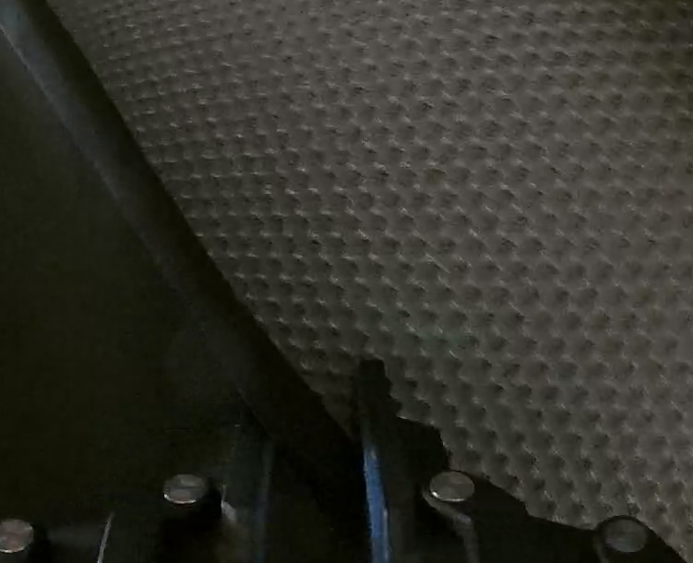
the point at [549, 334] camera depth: 4.2 in
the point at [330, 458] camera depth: 4.2 in
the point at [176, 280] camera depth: 4.7 in
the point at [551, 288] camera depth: 4.2 in
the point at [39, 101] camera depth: 5.4 in
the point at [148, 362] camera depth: 4.9 in
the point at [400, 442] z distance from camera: 3.8 in
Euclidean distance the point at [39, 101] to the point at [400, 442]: 5.0 in
